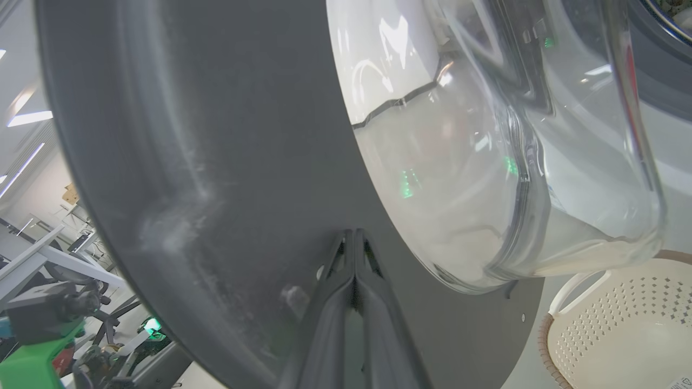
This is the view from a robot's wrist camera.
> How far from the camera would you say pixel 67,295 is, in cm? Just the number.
27.1
